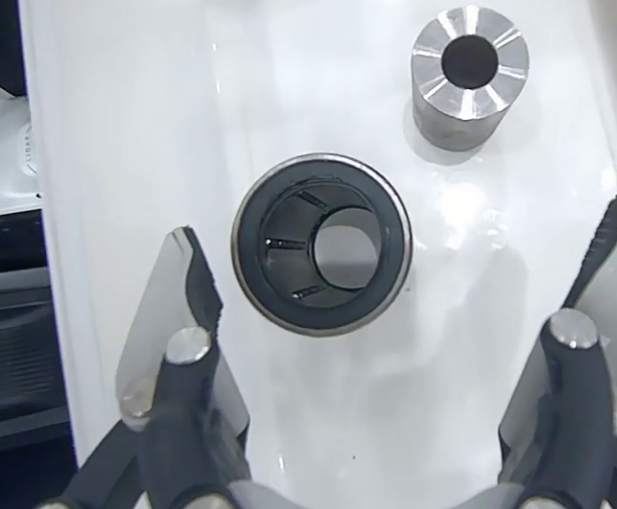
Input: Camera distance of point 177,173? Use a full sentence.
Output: The estimated depth of point 177,173 from the camera is 19.5 centimetres.
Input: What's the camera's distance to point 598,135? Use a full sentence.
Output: From the lens, point 598,135 is about 16.9 centimetres away.
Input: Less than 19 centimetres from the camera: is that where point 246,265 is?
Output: Yes.
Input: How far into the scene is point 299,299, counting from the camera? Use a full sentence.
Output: From the viewpoint of this photo, point 299,299 is 13.6 centimetres away.
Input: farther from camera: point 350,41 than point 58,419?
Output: No.
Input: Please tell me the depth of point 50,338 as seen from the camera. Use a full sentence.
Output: The distance between the lens and point 50,338 is 59.3 centimetres.
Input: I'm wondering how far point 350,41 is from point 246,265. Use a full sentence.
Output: The estimated distance from point 350,41 to point 246,265 is 11.9 centimetres.
